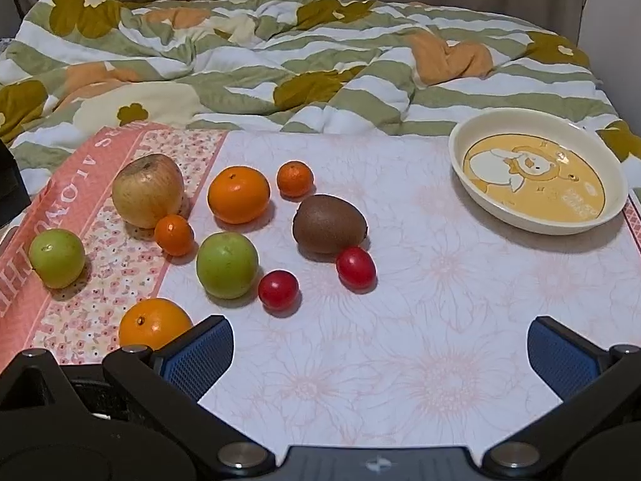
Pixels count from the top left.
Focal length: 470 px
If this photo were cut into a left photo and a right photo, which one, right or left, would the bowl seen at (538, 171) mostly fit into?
right
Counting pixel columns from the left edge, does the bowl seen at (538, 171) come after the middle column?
yes
